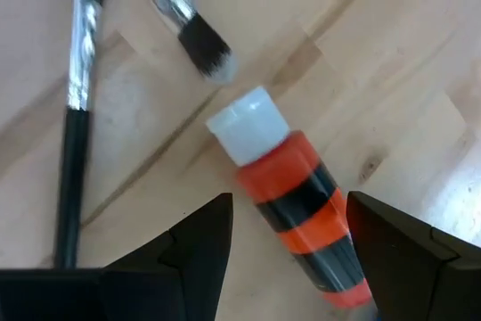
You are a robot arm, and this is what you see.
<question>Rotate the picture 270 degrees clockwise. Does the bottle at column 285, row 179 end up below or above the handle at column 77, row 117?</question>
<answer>Above</answer>
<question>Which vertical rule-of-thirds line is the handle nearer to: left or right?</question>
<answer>Left</answer>
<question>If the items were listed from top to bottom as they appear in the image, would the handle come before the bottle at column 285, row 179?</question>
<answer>Yes</answer>
